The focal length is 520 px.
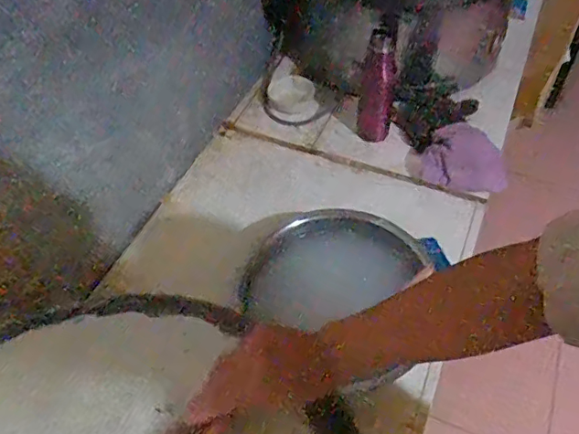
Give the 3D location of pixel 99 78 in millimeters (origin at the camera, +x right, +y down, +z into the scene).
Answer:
(-313, -230, 901)

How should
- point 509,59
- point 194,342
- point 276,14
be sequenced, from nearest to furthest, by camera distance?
point 194,342 < point 509,59 < point 276,14

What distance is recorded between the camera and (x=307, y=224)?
870 mm

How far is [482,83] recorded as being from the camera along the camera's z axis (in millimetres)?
1036

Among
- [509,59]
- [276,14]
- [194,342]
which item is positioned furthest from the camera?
[276,14]

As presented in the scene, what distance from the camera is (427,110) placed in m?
1.099

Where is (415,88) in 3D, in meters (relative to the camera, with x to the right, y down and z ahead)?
(0.261, -0.266, 1.066)

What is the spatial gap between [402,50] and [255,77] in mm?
307

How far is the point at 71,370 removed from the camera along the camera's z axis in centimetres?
58.1

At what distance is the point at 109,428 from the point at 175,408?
0.230 feet

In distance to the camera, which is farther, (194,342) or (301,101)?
(301,101)

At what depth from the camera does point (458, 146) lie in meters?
0.952

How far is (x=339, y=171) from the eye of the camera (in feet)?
3.571

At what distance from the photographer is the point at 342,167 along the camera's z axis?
3.554ft

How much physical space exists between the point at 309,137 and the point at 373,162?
147 millimetres

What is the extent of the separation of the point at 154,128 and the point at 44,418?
572mm

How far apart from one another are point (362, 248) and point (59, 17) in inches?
23.39

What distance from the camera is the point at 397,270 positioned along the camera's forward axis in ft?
2.778

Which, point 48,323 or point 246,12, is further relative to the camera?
point 246,12

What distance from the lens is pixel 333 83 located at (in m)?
1.099

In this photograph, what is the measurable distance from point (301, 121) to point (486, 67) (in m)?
0.387

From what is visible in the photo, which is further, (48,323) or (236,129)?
(236,129)

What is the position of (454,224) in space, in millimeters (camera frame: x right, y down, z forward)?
(339, 15, 1052)
